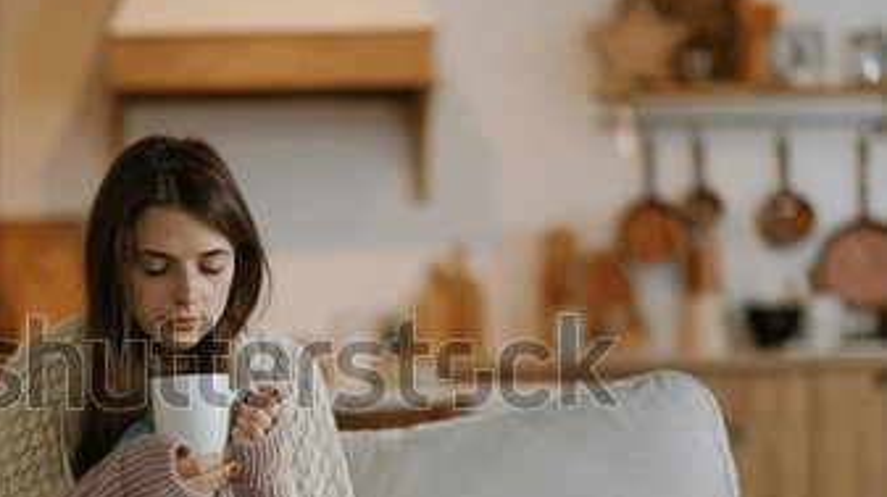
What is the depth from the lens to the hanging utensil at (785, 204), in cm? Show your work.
Opposite edges: (777, 138), (811, 232)
Actual size across the line of sight ~ 27.3 cm
Apparent size = sqrt((811 - 777)**2 + (232 - 138)**2) = 100 px
Focal length ~ 1830 px
Depth = focal length * actual size / apparent size = 1830 * 27.3 / 100 = 499.6 cm
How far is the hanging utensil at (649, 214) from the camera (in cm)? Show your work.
Opposite edges: (648, 135), (648, 263)
Actual size across the line of sight ~ 34.8 cm
Apparent size = 263 - 135 = 128 px
Depth = focal length * actual size / apparent size = 1830 * 34.8 / 128 = 497.5 cm
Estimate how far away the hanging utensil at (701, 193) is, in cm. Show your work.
Opposite edges: (693, 136), (718, 220)
Actual size across the line of sight ~ 24.0 cm
Apparent size = sqrt((718 - 693)**2 + (220 - 136)**2) = 88 px
Depth = focal length * actual size / apparent size = 1830 * 24.0 / 88 = 499.1 cm
